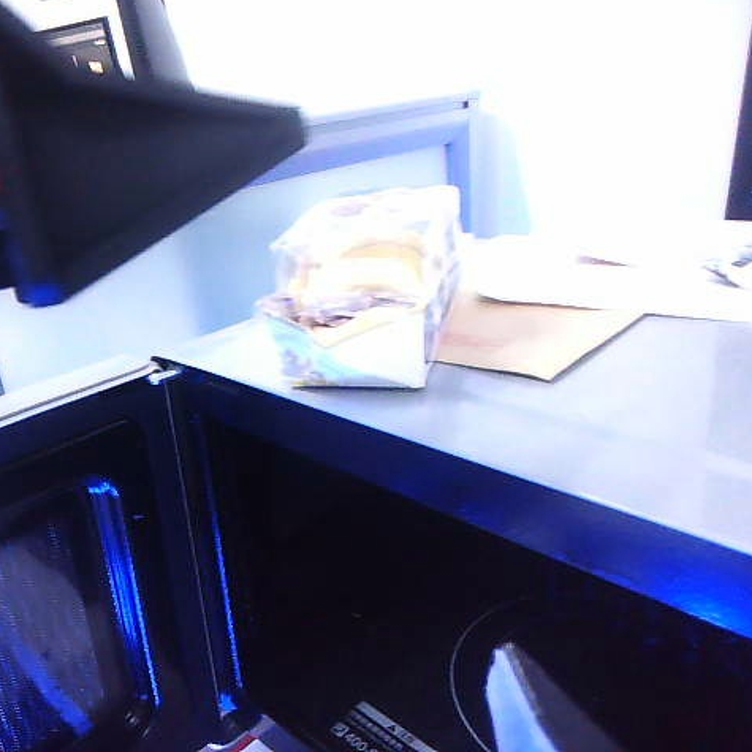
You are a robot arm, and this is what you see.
the microwave located at <125, 554> offset from gripper (L/R) (cm; count right as positive): -7.3
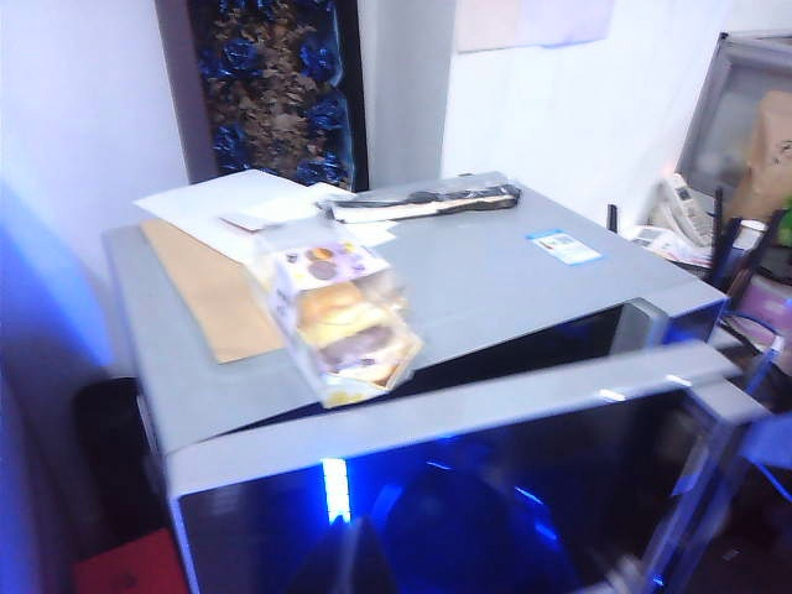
the brown paper sheet located at <210, 281> offset from gripper (L/R) (cm; positive means right): -14.4
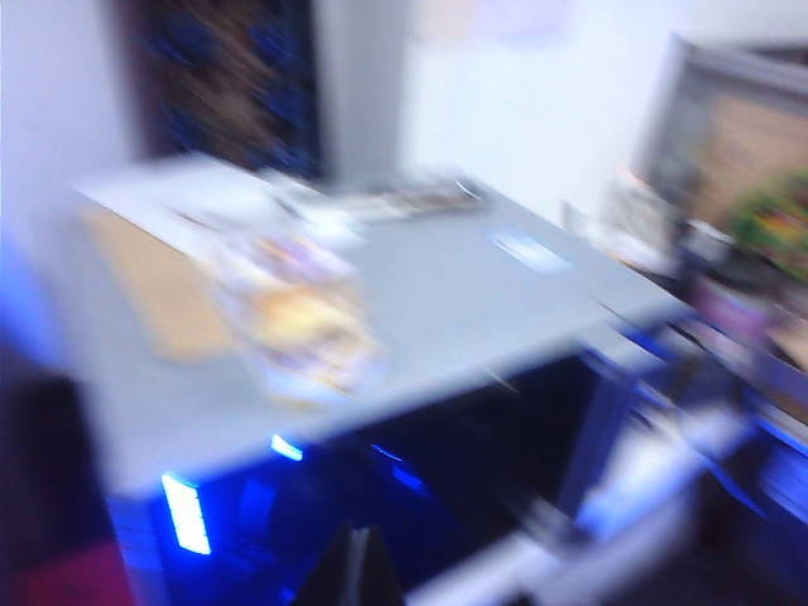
the brown paper sheet located at <167, 289> offset from gripper (L/R) (cm; use signs: + is right): -17.0
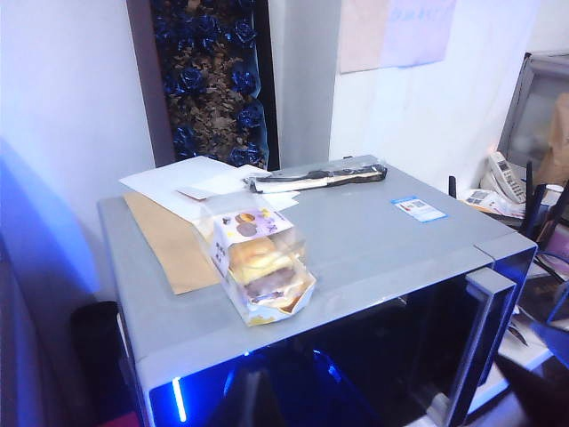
the brown paper sheet located at <172, 237> offset from gripper (L/R) (cm; use signs: + is right): -12.6
